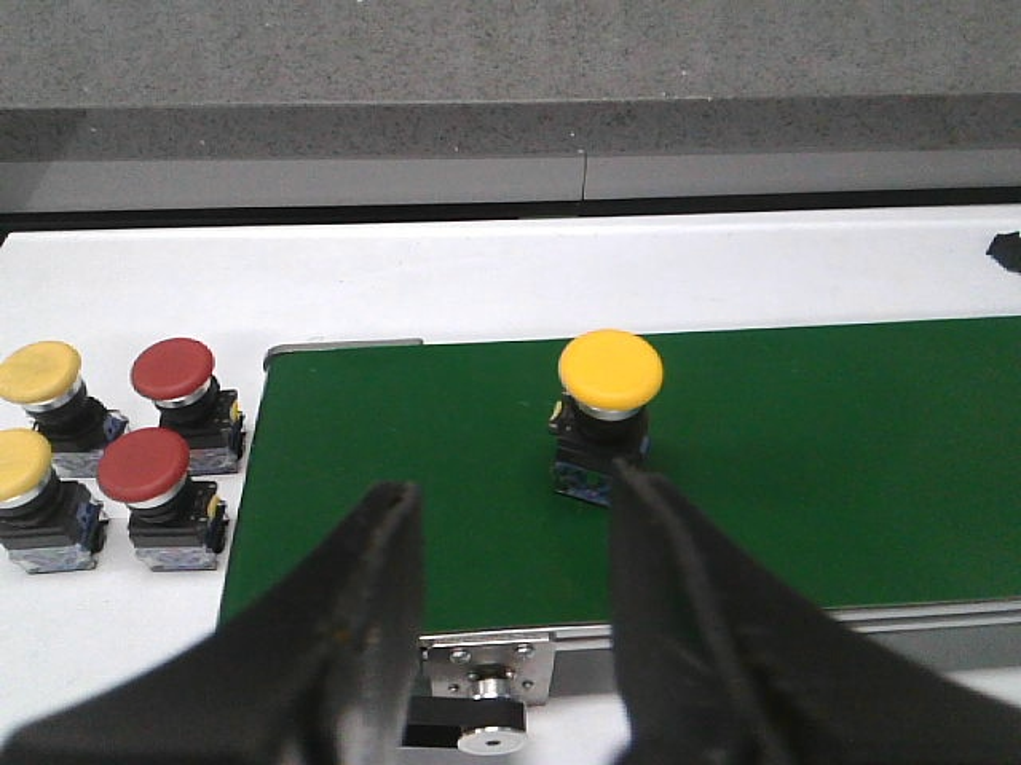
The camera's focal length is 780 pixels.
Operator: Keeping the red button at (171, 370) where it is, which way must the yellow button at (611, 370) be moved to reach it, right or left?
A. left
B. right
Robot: A.
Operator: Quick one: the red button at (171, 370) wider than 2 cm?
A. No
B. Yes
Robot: B.
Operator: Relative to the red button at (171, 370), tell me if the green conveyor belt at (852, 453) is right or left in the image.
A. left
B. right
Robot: B.
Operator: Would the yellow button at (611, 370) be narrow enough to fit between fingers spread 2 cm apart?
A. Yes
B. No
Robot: B.
